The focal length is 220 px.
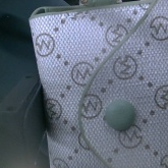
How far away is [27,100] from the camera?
0.248 ft

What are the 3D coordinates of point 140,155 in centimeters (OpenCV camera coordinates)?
(2.0, 2.5, 7.9)

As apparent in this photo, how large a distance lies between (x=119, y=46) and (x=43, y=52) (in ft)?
0.09

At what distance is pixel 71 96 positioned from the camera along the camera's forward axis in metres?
0.08

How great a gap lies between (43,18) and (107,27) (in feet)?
0.07

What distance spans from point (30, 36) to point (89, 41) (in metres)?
0.17

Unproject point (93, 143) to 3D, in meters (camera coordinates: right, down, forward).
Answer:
(0.003, 0.021, 0.079)

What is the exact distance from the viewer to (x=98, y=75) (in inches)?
2.98

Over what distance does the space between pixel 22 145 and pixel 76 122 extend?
0.02 m

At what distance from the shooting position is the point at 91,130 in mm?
79

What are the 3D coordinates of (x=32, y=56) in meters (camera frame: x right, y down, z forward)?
(-0.053, -0.028, 0.229)

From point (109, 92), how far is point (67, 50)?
0.067 ft

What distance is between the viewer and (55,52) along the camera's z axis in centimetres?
7.7

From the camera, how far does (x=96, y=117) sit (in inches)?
3.07

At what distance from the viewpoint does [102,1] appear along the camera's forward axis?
0.08 metres

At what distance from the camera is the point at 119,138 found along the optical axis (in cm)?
7.8

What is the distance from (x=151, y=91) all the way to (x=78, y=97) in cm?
2.5

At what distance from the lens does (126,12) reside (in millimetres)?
72
